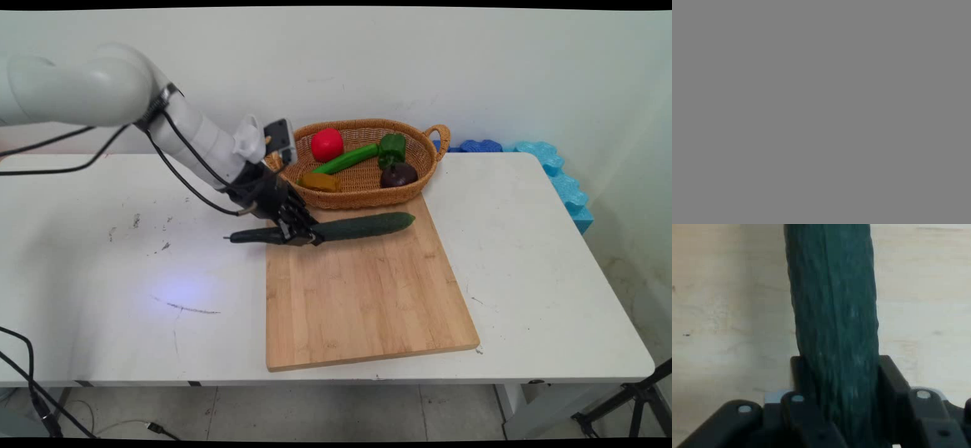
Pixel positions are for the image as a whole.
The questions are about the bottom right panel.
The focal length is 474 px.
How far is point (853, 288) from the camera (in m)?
0.18
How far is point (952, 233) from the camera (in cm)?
29.0
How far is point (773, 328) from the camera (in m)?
0.27
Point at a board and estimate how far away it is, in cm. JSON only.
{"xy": [710, 298], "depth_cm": 27.6}
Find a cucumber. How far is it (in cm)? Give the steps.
Pixel: (833, 290)
Edge pixels: (792, 302), (875, 294)
Apparent size = sqrt((875 - 792)^2 + (302 - 294)^2) = 83 px
True size: about 3.2 cm
Distance = focal length * true size / apparent size = 474 * 3.2 / 83 = 18.3 cm
